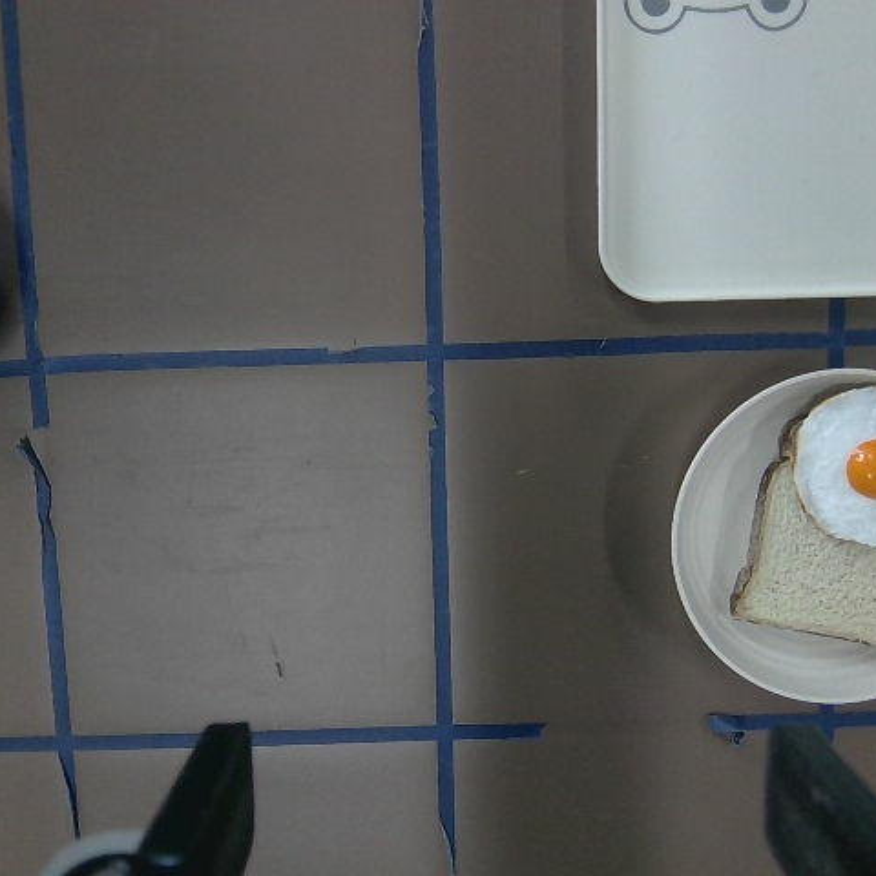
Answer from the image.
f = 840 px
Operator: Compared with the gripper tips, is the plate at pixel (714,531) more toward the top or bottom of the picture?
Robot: The plate at pixel (714,531) is nearer the top of the picture than the gripper tips.
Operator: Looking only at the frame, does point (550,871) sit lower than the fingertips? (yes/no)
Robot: Yes.
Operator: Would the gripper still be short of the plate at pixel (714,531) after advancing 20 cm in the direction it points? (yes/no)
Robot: Yes.
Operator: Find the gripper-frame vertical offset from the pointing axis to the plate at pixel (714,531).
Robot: For the arm to point straight at the plate at pixel (714,531), its up/down shift in the tool frame is 3.6 cm down.
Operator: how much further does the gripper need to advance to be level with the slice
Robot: To be level with the slice, the gripper must still advance 34.0 cm.
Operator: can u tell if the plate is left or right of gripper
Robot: For alignment with the plate, the direction of travel is right.
